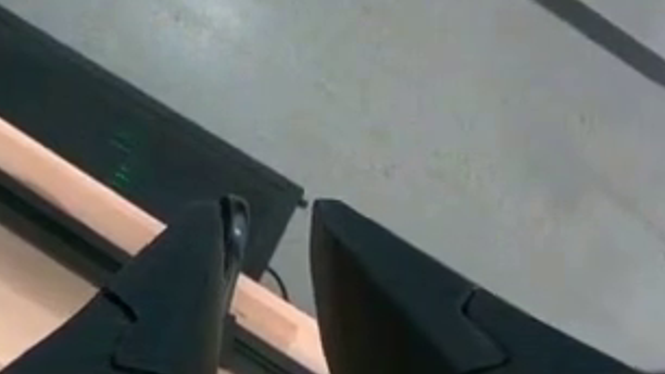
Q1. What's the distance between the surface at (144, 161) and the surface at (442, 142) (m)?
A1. Approximately 0.85 m.

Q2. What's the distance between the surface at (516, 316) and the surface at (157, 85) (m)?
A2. Approximately 1.22 m.

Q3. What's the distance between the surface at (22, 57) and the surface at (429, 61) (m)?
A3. Approximately 0.95 m.

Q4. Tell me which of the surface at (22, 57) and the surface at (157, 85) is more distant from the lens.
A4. The surface at (157, 85).

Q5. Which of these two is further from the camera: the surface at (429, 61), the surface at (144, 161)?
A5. The surface at (429, 61).

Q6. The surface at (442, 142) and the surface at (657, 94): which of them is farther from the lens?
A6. The surface at (657, 94).

